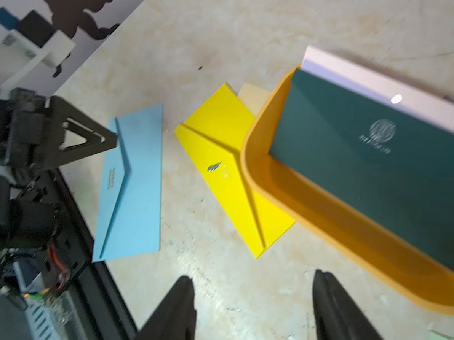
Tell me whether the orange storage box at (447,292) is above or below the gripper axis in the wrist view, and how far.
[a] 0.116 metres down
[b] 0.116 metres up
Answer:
a
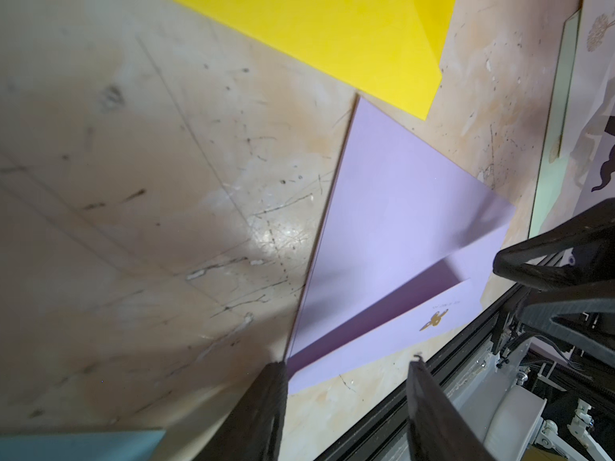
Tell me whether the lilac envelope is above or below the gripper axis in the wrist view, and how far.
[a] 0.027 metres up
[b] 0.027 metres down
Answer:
a
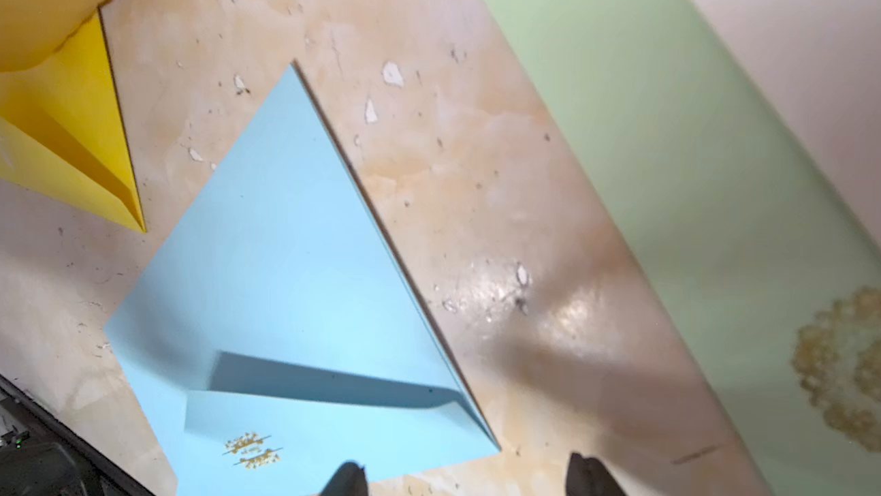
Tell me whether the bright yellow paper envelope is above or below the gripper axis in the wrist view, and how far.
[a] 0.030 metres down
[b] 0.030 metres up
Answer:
b
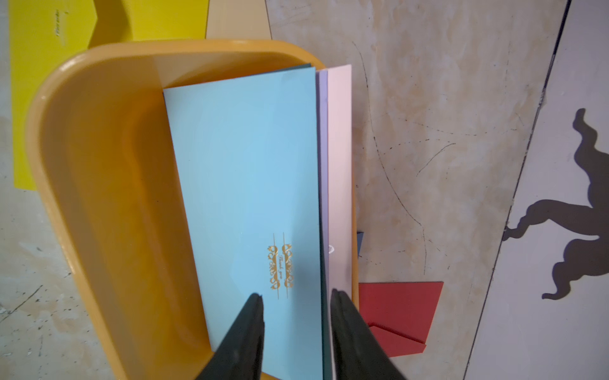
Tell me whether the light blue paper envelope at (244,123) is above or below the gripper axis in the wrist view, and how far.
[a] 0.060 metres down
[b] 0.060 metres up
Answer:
b
